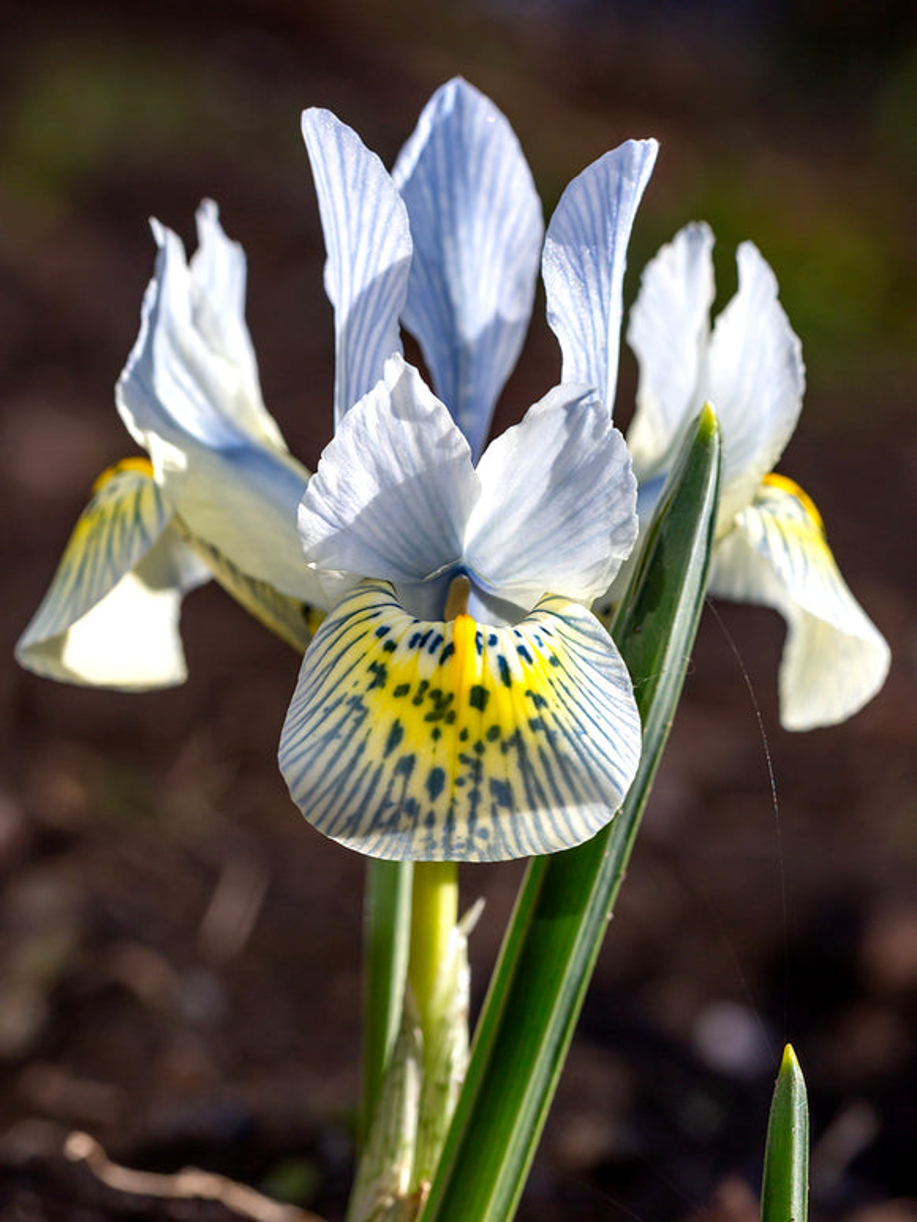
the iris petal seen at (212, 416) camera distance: 16.5 cm
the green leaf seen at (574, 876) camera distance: 14.8 cm
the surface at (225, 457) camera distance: 16.4 cm
